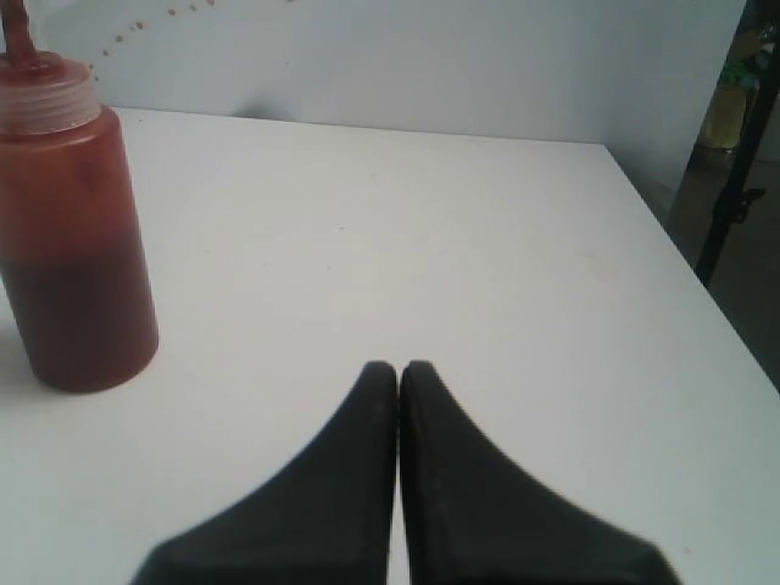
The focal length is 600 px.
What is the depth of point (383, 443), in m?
0.086
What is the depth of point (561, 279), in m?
0.493
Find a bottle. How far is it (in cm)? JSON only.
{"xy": [71, 250], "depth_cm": 30.2}
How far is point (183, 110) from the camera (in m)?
0.738
